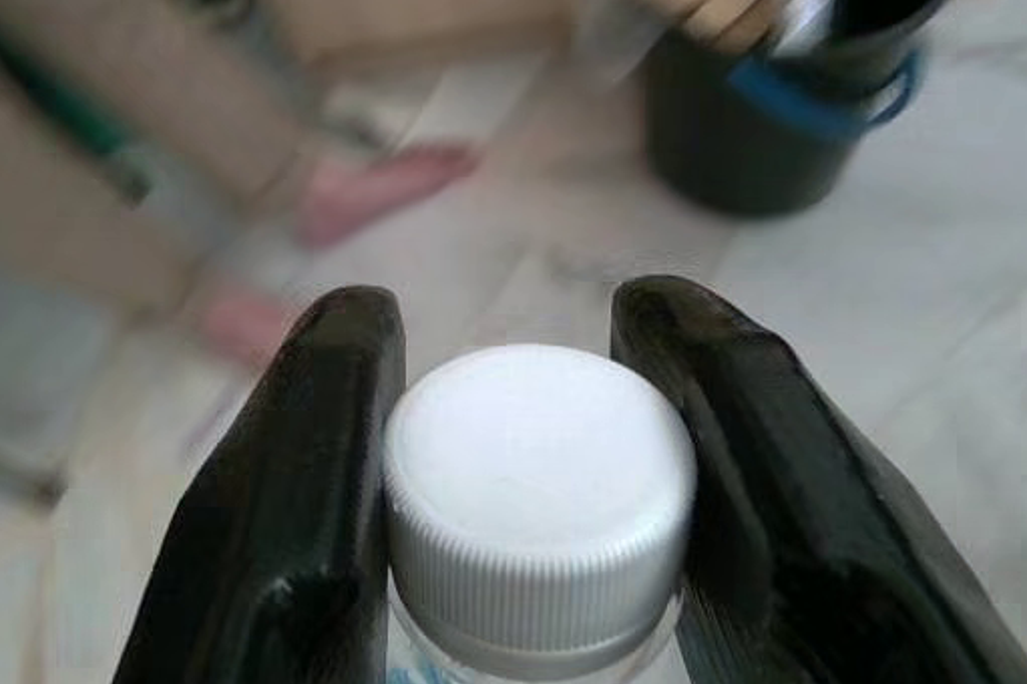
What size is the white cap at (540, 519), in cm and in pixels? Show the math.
Physical span ≈ 3.0 cm
Endpoints: (540, 347), (540, 680)
Apparent span = 680 - 347 = 333 px
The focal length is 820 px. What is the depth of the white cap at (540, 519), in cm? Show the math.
Distance = focal length * physical span / apparent span = 820 * 3.0 / 333 = 7.4 cm
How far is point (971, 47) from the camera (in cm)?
95.6
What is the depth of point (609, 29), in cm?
77.4
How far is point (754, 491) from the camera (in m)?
0.061
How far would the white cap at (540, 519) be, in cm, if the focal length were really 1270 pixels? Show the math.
Distance = focal length * physical span / apparent span = 1270 * 3.0 / 333 = 11.4 cm
